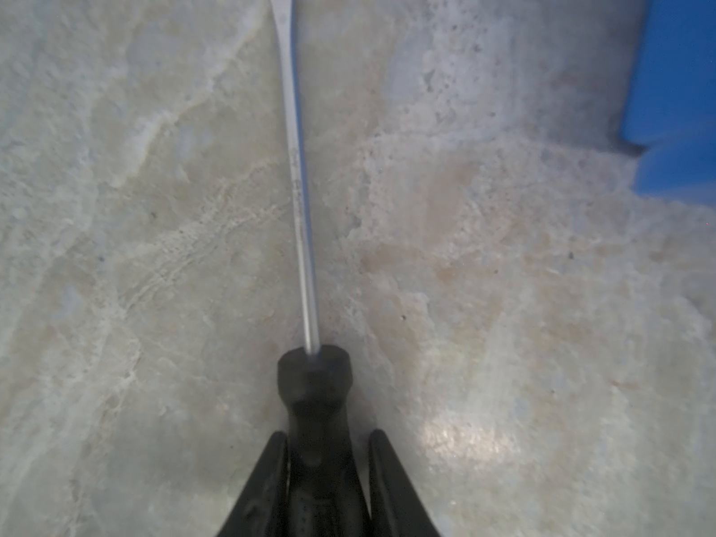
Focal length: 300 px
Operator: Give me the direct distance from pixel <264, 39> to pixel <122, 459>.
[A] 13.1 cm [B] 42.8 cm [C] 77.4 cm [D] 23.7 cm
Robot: [A]
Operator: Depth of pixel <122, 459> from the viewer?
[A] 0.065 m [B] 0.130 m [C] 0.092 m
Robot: [C]
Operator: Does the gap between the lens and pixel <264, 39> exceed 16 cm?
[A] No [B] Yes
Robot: [A]
